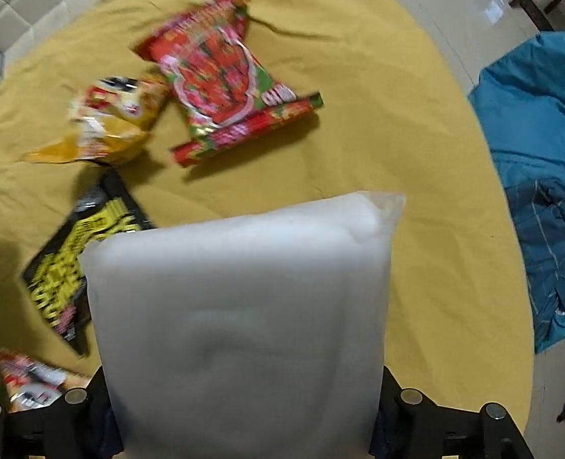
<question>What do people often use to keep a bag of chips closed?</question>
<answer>A bag clip</answer>
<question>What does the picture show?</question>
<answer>A gripper's view of a large white object, with several colorful packets on a yellow surface and blue fabric off to the side.</answer>
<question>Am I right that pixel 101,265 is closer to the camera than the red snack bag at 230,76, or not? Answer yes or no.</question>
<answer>yes</answer>
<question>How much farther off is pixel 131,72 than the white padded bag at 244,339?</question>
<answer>Something like 11.4 centimeters.</answer>
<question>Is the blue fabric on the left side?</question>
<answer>No, it's on the right.</answer>
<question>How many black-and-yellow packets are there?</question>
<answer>One</answer>
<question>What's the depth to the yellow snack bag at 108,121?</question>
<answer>About 15.3 centimeters.</answer>
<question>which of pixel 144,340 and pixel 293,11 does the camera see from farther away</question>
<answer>It would be pixel 293,11.</answer>
